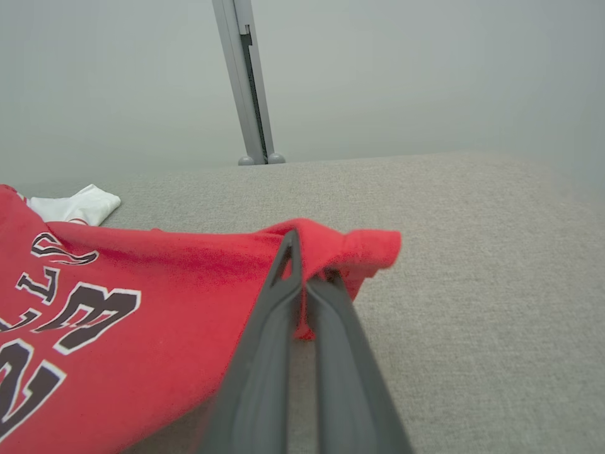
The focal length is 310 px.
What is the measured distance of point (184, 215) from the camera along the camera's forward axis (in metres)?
0.314

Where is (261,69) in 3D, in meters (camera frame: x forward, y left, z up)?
(0.584, 0.077, 0.302)

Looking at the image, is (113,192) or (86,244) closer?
(86,244)

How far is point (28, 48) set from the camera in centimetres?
58.5

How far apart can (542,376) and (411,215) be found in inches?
6.04

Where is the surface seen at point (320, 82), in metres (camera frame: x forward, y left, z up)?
(0.588, -0.035, 0.279)

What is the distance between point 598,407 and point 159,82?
738mm

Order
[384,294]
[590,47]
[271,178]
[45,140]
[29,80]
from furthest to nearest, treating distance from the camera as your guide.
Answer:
1. [45,140]
2. [29,80]
3. [590,47]
4. [271,178]
5. [384,294]

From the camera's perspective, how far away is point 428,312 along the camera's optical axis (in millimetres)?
202

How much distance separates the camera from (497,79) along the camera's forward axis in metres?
0.554

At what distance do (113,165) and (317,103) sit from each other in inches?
20.04

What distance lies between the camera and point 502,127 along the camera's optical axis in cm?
60.6

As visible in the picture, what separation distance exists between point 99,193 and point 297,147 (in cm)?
41.4

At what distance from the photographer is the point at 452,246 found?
0.247 metres

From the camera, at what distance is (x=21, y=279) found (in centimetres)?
23.4

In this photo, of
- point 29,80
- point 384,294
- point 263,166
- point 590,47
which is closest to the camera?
point 384,294

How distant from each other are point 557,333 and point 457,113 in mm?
530

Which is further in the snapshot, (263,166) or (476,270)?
(263,166)

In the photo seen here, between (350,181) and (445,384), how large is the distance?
0.228 m

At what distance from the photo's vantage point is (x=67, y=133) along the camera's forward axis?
69.3 cm

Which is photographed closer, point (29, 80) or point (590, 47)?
point (590, 47)

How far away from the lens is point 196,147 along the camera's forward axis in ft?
2.262

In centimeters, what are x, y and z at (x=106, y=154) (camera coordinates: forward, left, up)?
(71.9, 45.8, 17.1)
